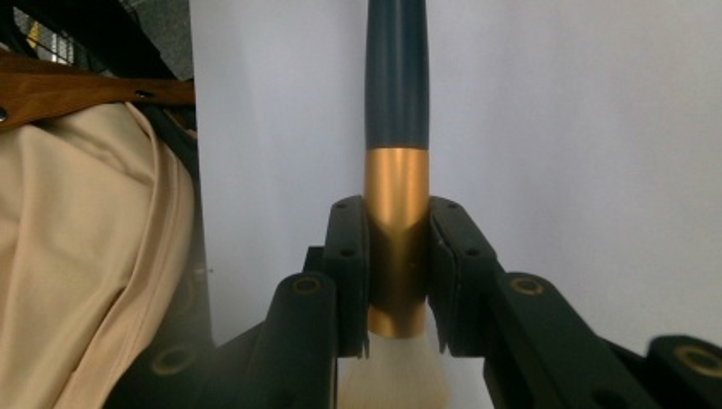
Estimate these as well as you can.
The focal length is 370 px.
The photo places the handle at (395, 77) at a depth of 7.9 centimetres.
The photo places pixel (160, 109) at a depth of 29.5 centimetres.
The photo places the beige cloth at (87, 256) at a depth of 21.4 centimetres.
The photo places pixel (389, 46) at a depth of 8.0 centimetres.
